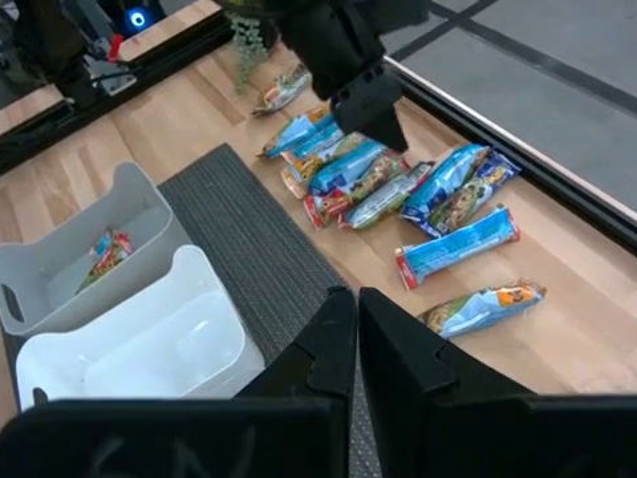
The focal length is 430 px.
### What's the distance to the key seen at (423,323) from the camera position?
no key in this image

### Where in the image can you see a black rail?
(591,199)

